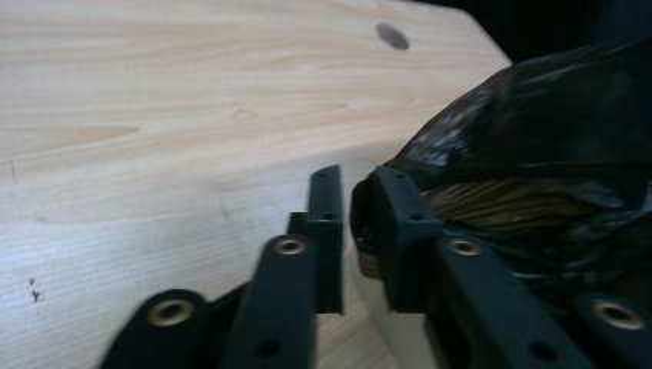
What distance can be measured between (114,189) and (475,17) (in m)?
1.563

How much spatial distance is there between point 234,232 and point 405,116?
0.719 ft

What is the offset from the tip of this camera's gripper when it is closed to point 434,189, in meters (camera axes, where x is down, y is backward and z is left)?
(-0.006, -0.011, -0.031)

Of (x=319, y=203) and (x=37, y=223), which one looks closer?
(x=319, y=203)

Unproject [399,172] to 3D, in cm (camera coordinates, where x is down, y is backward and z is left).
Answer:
(-0.4, -10.5, -2.3)

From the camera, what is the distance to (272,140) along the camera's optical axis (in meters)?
0.254

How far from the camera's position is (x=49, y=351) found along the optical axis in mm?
143

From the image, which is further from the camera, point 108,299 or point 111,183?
point 111,183

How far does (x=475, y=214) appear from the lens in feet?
0.372

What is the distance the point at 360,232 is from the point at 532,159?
0.070 m

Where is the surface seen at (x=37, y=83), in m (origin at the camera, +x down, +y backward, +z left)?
(-0.062, -0.203, 0.176)

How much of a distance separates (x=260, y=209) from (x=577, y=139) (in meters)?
0.170

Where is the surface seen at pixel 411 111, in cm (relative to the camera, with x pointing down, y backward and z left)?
(-7.7, -35.1, -9.0)

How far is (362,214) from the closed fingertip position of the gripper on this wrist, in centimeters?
0.5

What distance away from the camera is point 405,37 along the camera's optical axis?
438mm

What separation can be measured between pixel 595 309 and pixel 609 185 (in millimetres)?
55

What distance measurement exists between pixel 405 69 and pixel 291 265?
0.372 metres

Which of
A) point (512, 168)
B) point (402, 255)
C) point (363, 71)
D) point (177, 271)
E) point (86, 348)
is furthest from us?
point (363, 71)

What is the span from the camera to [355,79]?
342 mm

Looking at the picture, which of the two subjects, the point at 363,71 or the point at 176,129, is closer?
the point at 176,129

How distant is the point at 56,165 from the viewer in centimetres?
18.3

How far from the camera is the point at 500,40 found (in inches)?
52.04

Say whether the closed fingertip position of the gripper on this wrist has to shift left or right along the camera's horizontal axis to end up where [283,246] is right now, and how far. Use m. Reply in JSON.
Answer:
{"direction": "left", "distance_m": 0.019}

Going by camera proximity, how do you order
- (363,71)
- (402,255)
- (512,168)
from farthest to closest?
(363,71), (512,168), (402,255)

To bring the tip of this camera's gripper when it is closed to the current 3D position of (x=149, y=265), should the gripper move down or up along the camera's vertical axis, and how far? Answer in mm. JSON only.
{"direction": "down", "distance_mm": 35}

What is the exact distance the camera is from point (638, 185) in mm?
93

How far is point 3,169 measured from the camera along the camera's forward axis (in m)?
0.171
